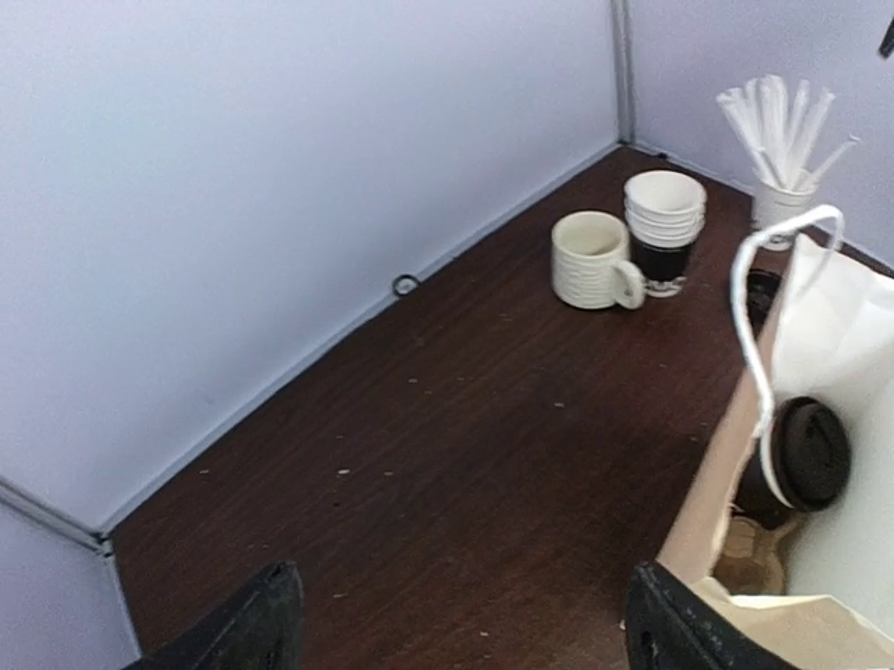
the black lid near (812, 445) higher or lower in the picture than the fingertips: higher
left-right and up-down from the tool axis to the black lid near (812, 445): 252 millimetres to the right, 87 millimetres down
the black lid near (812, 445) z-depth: 268 millimetres
